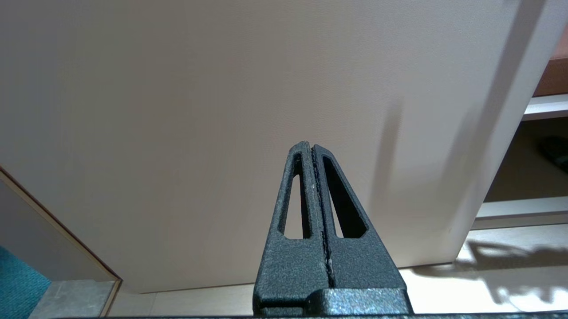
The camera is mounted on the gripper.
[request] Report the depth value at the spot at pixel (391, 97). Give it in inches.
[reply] 18.3 inches
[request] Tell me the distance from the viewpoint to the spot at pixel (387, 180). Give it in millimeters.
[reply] 588 millimeters
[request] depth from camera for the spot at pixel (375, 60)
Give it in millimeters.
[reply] 427 millimeters
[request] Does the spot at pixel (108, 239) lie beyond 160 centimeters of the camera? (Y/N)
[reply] N
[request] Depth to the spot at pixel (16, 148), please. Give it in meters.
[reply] 0.513 meters
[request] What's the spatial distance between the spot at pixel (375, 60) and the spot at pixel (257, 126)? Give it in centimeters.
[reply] 21.3 centimeters
